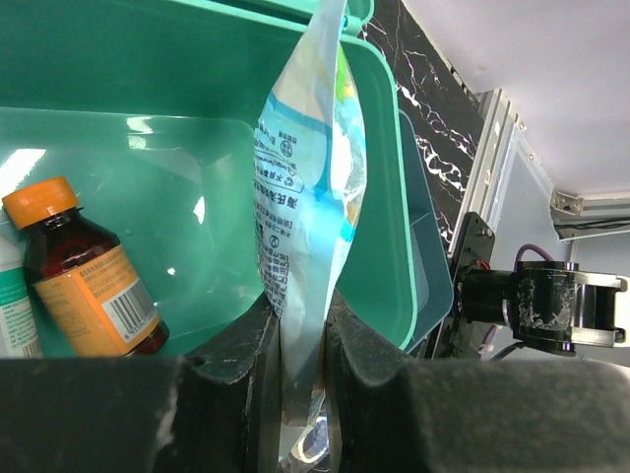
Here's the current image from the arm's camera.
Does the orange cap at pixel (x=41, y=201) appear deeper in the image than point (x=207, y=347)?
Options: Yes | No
Yes
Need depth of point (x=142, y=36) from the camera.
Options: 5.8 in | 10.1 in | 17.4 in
5.8 in
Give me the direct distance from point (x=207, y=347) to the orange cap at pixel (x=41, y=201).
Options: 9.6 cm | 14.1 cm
14.1 cm
